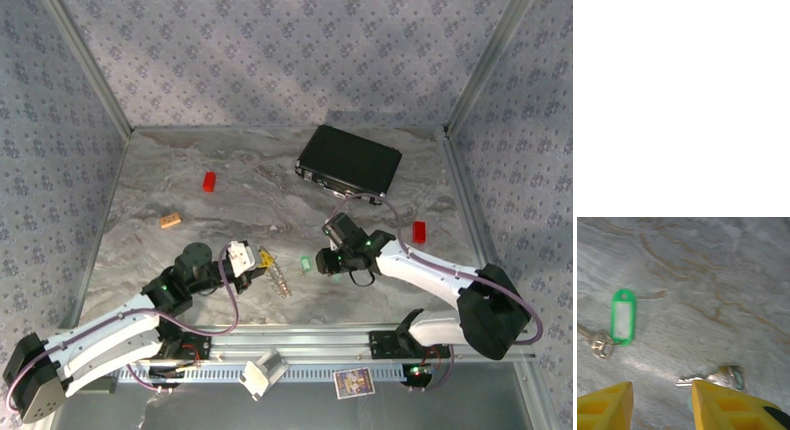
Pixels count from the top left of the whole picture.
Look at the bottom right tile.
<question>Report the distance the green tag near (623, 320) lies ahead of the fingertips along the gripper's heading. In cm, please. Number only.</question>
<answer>6.6</answer>
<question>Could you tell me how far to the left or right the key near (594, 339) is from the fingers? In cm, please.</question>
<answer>left by 6.2</answer>
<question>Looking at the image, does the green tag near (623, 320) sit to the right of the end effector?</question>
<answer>No.</answer>
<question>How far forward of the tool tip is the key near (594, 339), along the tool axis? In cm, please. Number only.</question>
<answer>6.8</answer>
